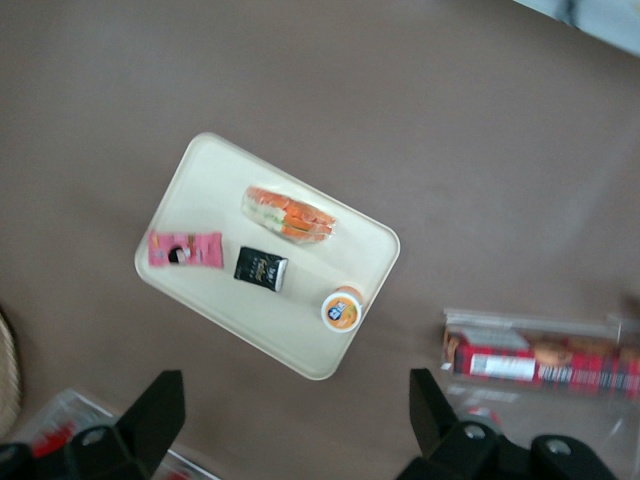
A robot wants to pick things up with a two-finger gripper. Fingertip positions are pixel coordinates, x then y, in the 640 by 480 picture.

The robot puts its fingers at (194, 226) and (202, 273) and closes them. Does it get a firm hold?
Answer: Yes

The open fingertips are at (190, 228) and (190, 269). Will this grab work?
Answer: Yes

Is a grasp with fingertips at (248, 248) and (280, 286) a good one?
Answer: No

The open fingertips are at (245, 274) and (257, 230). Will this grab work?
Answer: No

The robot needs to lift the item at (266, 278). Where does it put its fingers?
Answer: [[257, 288], [269, 244]]

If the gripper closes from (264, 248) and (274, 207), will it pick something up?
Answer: No

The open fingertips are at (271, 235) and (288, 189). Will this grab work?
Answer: Yes

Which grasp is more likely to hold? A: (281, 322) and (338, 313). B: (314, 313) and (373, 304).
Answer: B

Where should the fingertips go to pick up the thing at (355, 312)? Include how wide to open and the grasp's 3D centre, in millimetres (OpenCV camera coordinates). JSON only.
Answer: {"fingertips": [[320, 295], [367, 320]], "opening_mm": 74, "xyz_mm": [28, 96, 550]}

